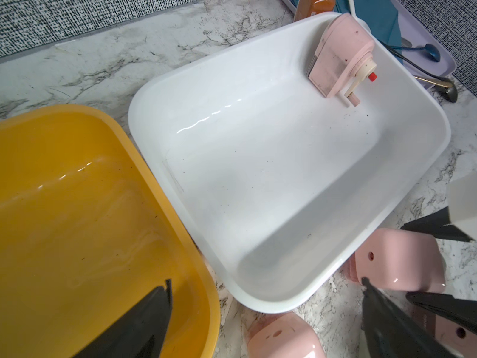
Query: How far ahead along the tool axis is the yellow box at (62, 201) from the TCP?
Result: 4.6 inches.
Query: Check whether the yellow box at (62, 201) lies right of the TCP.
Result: No.
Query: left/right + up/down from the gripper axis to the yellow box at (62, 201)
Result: 8.3 inches to the left, then 1.0 inches down.
